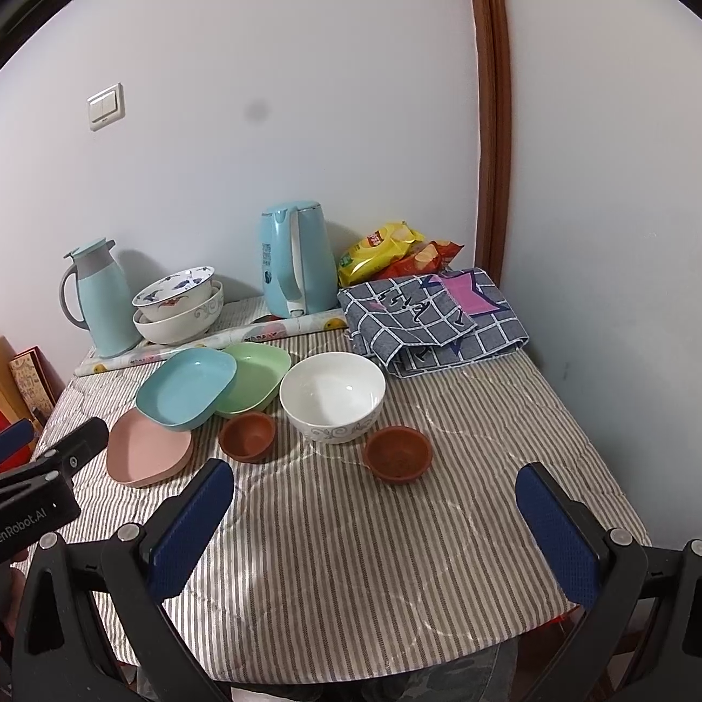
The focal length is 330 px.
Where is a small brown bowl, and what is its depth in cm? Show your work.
Position in the image: (396, 454)
Edge pixels: (368, 439), (427, 468)
Apparent span = sqrt((427 - 368)**2 + (468 - 439)**2) = 66 px
True span ~ 7.1 cm
Depth = focal length * true span / apparent span = 330 * 7.1 / 66 = 35.5 cm
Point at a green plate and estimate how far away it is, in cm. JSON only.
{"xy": [261, 366], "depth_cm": 50.5}
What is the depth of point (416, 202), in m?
0.67
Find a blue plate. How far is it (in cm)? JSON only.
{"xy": [180, 393], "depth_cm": 41.8}
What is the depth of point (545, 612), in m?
0.22
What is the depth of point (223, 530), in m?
0.30
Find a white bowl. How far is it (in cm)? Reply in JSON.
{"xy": [333, 393], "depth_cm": 42.7}
